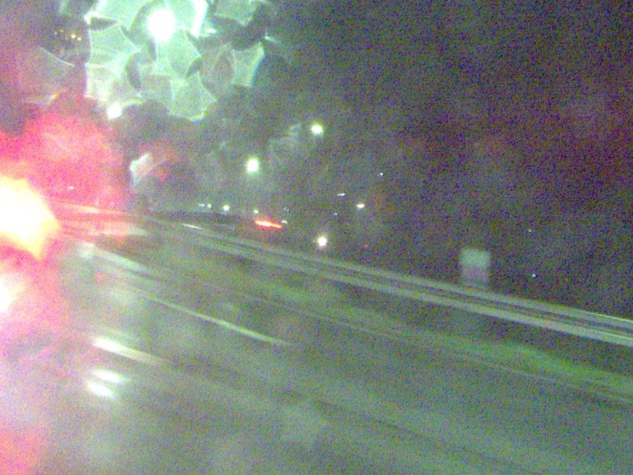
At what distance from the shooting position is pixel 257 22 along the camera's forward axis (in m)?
27.6

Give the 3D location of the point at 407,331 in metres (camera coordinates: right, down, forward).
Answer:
(1.20, 1.20, 10.31)

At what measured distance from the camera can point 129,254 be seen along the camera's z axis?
15.0 metres

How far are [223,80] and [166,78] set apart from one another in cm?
903

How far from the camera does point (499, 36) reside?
1921 cm

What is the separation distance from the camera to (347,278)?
11250mm

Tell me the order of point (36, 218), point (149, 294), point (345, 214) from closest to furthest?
1. point (36, 218)
2. point (149, 294)
3. point (345, 214)

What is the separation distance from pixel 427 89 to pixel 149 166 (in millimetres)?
17773

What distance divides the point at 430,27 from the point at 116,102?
28.7ft

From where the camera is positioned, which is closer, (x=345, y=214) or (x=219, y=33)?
(x=345, y=214)

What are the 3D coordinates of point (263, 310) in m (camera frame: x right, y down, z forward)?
(-0.79, 1.03, 11.24)

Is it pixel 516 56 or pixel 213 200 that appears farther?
pixel 213 200

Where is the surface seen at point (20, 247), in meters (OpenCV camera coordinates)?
(-2.03, 0.07, 5.14)

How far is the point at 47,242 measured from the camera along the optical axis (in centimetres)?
522

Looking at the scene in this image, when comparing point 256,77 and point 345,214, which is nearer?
point 345,214

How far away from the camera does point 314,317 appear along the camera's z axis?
10.9m

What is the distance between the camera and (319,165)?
94.7ft

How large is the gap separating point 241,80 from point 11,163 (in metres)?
29.9

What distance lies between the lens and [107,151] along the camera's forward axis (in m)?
27.8

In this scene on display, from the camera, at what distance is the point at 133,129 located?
2798 centimetres

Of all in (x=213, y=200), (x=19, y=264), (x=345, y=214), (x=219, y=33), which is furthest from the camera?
(x=213, y=200)

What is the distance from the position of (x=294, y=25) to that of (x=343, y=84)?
19.0ft

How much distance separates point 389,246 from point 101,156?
12825mm
